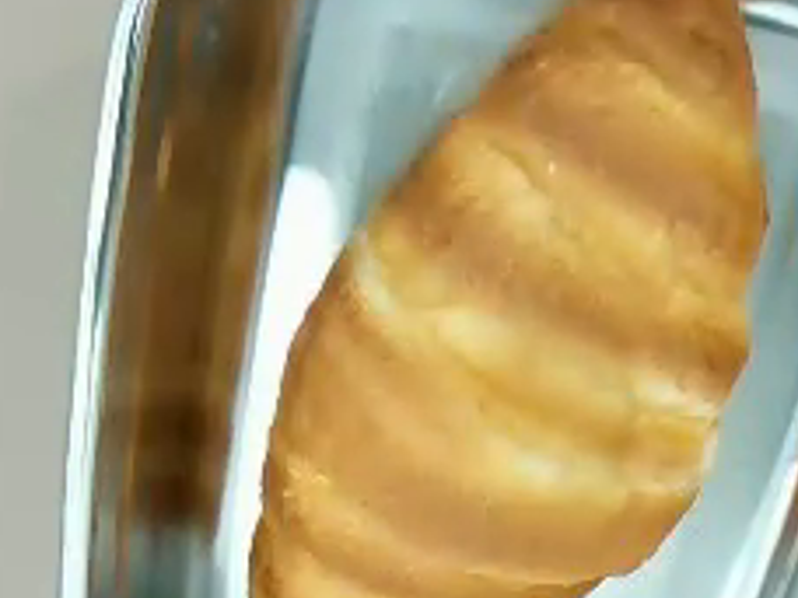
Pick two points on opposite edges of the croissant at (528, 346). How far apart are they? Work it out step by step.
True size ≈ 6.3 cm
Edge pixels: (326, 277), (723, 413)
Apparent size = √((723 − 326)² + (413 − 277)²) = 420 px
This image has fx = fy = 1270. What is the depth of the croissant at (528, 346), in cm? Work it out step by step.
Depth = focal length × true size ÷ apparent size = 1270 × 6.3 ÷ 420 = 19.1 cm
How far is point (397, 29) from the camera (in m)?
0.199
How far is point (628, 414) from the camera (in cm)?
18.1
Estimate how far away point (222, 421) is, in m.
0.224
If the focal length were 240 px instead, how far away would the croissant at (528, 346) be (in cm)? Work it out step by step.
Depth = focal length × true size ÷ apparent size = 240 × 6.3 ÷ 420 = 3.6 cm
